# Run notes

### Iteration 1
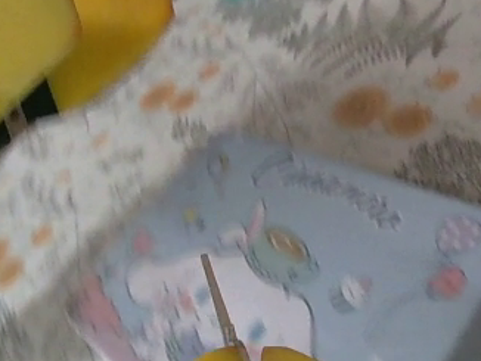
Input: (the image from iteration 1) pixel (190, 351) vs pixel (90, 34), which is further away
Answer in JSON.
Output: {"answer": "pixel (190, 351)"}
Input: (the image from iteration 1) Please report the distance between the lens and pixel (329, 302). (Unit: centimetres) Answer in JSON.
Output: {"answer_cm": 21.4}

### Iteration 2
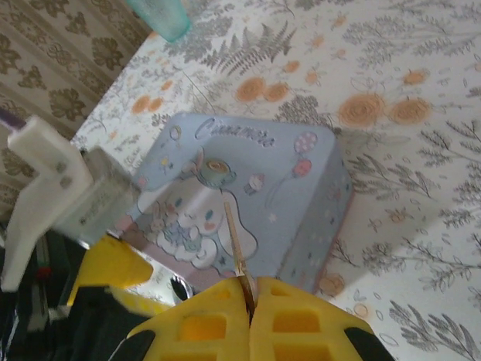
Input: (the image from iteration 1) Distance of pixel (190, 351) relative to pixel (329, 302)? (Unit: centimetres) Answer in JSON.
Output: {"answer_cm": 6.0}

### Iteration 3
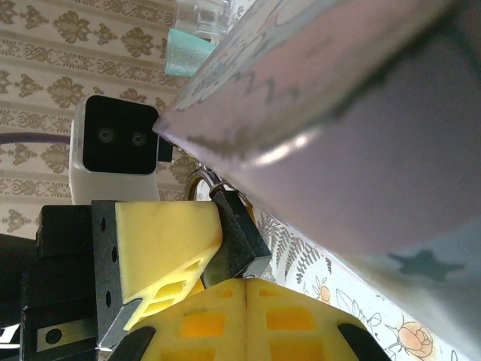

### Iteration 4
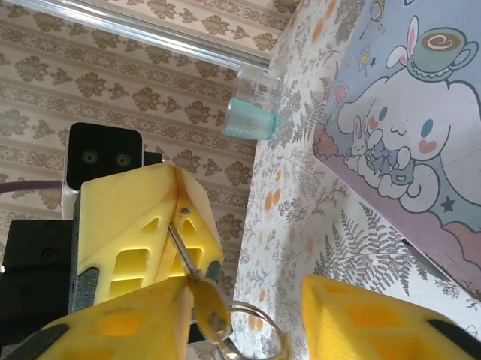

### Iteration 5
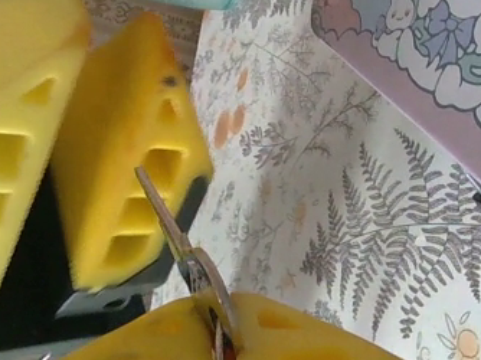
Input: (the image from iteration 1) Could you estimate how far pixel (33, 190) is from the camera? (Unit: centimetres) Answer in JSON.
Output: {"answer_cm": 53.1}
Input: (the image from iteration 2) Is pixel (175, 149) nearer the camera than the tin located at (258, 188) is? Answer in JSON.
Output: {"answer": false}
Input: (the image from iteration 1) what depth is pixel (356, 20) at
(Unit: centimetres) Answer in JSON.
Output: {"answer_cm": 46.7}
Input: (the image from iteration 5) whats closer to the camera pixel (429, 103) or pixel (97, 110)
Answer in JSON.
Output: {"answer": "pixel (97, 110)"}
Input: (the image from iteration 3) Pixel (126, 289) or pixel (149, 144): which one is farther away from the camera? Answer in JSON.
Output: {"answer": "pixel (149, 144)"}
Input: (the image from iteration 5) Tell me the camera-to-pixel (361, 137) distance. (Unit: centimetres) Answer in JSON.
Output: {"answer_cm": 31.7}
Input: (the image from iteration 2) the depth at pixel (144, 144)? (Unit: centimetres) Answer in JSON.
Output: {"answer_cm": 43.6}
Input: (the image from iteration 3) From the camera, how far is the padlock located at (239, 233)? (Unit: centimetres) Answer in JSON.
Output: {"answer_cm": 9.2}
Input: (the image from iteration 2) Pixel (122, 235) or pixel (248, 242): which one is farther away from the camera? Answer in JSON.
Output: {"answer": "pixel (122, 235)"}
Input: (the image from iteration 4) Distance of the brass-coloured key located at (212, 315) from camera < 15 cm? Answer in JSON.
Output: {"answer": true}
